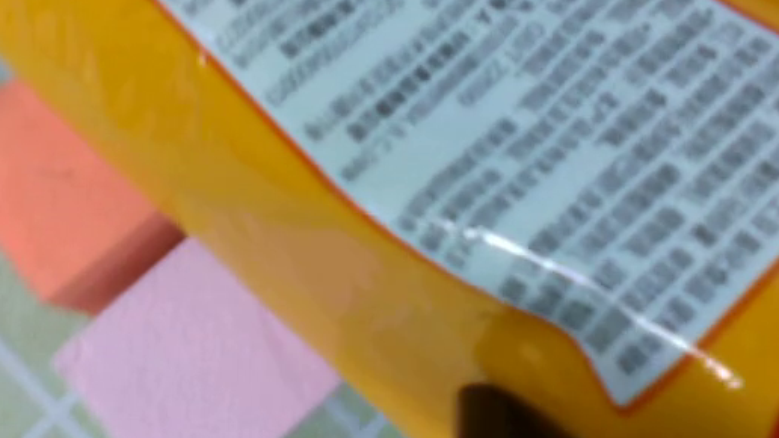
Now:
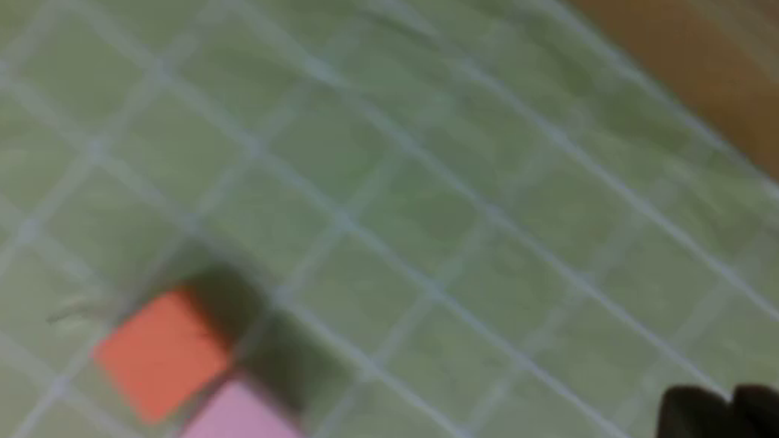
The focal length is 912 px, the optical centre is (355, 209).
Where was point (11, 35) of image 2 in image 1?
out of view
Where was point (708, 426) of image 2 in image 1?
on the gripper
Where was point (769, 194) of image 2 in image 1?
out of view
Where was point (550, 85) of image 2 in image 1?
out of view
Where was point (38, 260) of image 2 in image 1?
out of view
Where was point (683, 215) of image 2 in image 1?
out of view
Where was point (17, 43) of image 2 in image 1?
out of view
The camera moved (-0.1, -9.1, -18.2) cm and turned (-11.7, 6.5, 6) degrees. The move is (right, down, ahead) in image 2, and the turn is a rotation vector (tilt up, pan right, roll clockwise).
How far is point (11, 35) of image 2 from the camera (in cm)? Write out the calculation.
Same point in image 1: out of view, so can't triangulate
Depth by eye ≈ 35.3 cm
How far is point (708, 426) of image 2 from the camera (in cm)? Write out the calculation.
Same point in image 1: it moves with the camera, so can't triangulate
Depth by eye ≈ 10.2 cm
